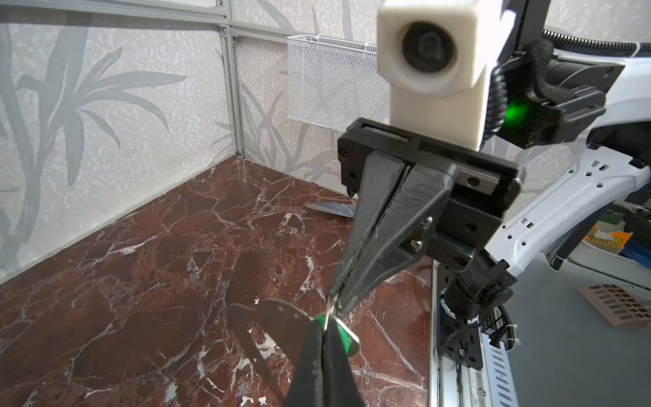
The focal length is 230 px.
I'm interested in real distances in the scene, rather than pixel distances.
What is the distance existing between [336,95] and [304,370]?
655 mm

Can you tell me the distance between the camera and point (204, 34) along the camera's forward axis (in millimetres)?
635

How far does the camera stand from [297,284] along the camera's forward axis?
462 mm

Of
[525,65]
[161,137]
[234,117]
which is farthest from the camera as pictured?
[234,117]

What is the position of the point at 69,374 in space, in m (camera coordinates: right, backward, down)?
(-0.349, -0.312, 0.219)

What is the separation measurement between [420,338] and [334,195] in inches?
16.48

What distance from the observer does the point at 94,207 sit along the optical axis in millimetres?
518

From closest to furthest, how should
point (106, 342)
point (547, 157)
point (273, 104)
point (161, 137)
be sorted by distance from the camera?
point (106, 342) → point (547, 157) → point (161, 137) → point (273, 104)

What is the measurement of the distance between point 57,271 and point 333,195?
0.613m

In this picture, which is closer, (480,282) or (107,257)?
(480,282)

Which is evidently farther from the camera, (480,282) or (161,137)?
(161,137)

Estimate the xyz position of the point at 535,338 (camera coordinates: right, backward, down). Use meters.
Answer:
(0.401, -0.433, 0.242)

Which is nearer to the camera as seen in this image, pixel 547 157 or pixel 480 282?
pixel 480 282

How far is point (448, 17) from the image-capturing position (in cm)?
7.3

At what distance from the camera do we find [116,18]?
0.460 meters

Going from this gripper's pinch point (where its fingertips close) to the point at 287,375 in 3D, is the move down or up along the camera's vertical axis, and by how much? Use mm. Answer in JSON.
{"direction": "down", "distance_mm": 191}

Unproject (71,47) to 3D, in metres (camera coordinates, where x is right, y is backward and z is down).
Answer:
(-0.461, -0.416, -0.264)

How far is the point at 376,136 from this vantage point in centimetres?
14.4

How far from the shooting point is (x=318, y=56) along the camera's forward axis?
60.0cm

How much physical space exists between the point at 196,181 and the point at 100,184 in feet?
0.683

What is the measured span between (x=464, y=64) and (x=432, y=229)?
0.081 metres

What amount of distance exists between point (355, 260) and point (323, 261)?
0.415 metres

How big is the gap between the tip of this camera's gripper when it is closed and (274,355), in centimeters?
32.7

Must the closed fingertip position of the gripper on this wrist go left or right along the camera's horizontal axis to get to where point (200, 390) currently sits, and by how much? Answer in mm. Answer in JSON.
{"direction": "left", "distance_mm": 171}

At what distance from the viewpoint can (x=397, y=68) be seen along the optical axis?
0.094 metres

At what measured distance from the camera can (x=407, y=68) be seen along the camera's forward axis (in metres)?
0.092

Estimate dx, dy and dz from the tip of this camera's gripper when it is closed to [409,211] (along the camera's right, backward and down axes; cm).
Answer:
(4.3, -1.9, -4.7)
